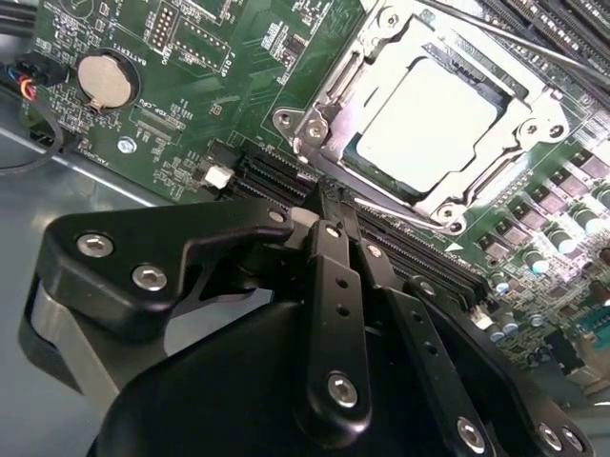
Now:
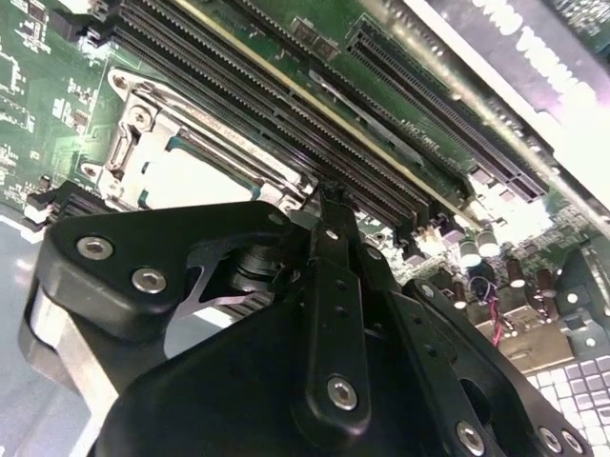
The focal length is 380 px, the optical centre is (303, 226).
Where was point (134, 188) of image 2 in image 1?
[346, 129]
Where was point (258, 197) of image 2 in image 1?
[503, 115]
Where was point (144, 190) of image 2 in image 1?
[357, 133]
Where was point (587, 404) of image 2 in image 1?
out of view
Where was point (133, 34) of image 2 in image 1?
out of view
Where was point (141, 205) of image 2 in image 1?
[346, 154]
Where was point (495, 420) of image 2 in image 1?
on the gripper
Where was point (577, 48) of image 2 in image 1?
out of view
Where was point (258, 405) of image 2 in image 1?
on the gripper
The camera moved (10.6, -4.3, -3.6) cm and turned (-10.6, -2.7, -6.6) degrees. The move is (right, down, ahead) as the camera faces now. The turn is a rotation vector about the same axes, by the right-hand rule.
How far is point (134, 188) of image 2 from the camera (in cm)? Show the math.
Same point in image 1: (346, 129)
Lens distortion: small
Without the rotation = (346, 129) rotated by (10.6, 2.7, 6.6) degrees = (384, 56)
Parallax in x = 384 − 134 = 250 px
Pixels from centre = 384 − 303 = 81 px
Depth = (focal length × move right − pixels from centre × move ahead) / parallax = (380 × 10.6 − 81 × (-3.6)) / 250 = (4028 − (-291.6)) / 250 = 4319.6 / 250 = 17.3 cm
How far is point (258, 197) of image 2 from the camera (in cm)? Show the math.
Same point in image 1: (503, 115)
Lens distortion: small
Without the rotation = (503, 115) rotated by (10.6, 2.7, 6.6) degrees = (559, 57)
Parallax in x = 559 − 258 = 301 px
Pixels from centre = 559 − 303 = 256 px
Depth = (focal length × move right − pixels from centre × move ahead) / parallax = (380 × 10.6 − 256 × (-3.6)) / 301 = (4028 − (-921.6)) / 301 = 4949.6 / 301 = 16.4 cm
